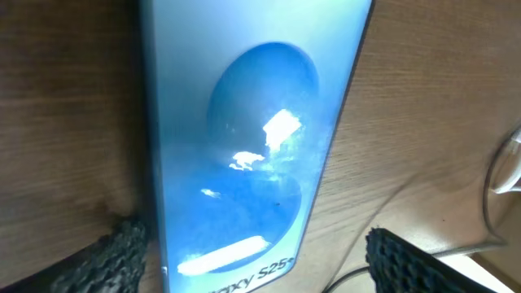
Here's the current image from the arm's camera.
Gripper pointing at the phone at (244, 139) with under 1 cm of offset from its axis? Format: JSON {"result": false}
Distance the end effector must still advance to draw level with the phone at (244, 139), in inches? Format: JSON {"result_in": 0.5}
